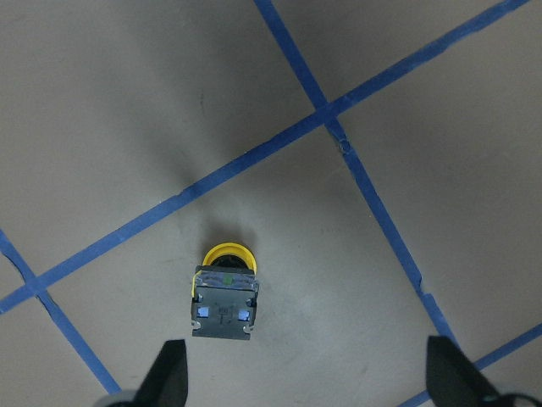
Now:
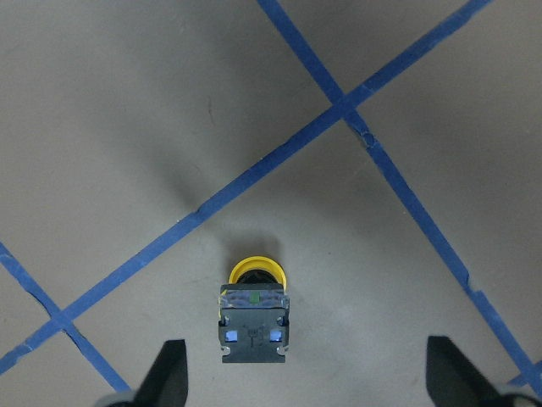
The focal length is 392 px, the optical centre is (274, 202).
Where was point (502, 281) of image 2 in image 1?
[450, 286]
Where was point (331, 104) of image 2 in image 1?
[315, 110]
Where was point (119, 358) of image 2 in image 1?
[89, 327]
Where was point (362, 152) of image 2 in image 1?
[338, 157]
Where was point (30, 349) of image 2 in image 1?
[1, 312]
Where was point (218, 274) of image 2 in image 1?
[193, 256]
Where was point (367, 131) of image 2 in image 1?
[344, 139]
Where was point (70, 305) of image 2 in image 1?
[46, 272]
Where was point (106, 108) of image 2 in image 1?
[102, 88]
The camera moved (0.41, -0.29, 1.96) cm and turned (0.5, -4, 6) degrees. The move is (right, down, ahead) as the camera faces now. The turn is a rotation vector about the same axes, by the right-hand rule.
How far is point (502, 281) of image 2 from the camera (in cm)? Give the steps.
Same point in image 1: (450, 286)
Lens distortion: small
Without the rotation = (450, 286) rotated by (-0.5, 4, -6) degrees = (493, 272)
Disparity in x = 493 - 502 = -9 px, too small to triangulate
Depth by eye: about 27.4 cm
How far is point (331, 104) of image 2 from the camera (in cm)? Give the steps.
Same point in image 1: (315, 110)
Lens distortion: small
Without the rotation = (315, 110) rotated by (-0.5, 4, -6) degrees = (333, 108)
Disparity in y = 108 - 104 = 4 px, too small to triangulate
Depth by eye: about 25.3 cm
